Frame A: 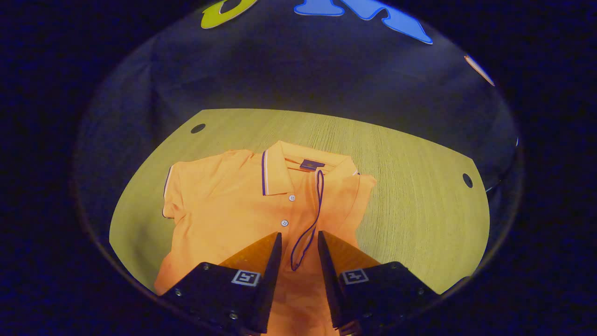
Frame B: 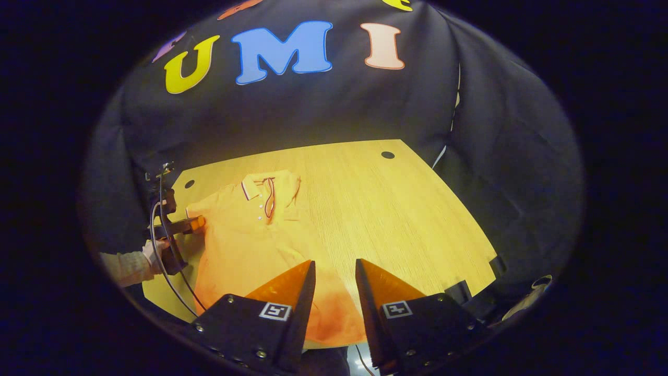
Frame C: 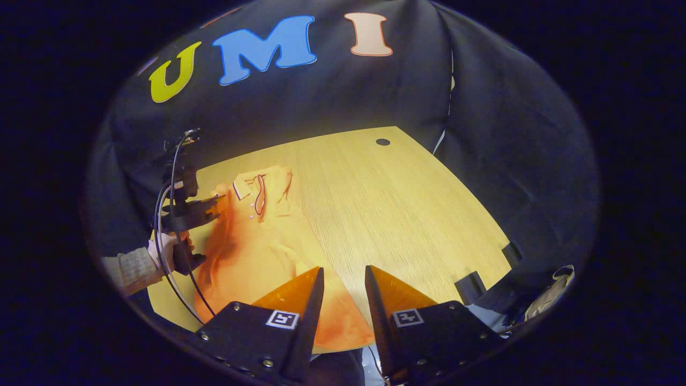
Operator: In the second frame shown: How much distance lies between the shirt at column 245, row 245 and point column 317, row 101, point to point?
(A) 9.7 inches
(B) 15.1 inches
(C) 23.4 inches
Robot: C
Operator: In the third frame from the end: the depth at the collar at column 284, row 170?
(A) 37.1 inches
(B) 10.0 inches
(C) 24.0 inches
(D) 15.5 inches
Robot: B
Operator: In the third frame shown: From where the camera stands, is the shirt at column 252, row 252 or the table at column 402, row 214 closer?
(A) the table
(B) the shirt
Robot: B
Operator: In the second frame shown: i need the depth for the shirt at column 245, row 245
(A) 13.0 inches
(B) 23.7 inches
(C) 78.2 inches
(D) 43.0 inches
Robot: A
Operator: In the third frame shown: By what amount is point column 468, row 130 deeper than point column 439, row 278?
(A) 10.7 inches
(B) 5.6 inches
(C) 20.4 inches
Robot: A
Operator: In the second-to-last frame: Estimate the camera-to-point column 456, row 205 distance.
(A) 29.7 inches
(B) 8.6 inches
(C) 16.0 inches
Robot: C
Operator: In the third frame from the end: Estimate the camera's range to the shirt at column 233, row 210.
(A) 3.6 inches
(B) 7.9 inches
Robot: B
